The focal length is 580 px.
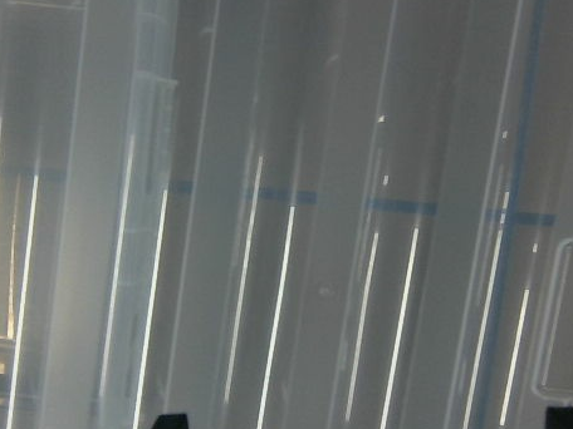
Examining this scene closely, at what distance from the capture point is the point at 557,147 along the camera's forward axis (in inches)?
18.56

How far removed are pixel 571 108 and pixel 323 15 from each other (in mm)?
216

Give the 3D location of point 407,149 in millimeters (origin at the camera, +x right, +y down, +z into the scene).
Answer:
(98, -53, 470)

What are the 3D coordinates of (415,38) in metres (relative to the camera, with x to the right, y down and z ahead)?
(0.102, -0.141, 0.460)

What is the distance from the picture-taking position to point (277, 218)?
0.473m

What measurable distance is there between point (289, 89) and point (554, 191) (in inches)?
9.25

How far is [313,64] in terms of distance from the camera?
460 mm

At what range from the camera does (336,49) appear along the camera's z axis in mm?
459

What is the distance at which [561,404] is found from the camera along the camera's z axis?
495 millimetres

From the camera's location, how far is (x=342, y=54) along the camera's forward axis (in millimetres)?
460

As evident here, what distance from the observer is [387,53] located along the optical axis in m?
0.461

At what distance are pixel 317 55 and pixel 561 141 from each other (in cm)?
21.3

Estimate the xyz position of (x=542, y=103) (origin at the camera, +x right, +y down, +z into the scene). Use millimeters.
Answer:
(209, -91, 467)

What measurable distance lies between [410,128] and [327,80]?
0.253 feet

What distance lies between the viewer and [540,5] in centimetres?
45.9

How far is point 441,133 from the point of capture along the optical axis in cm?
46.9
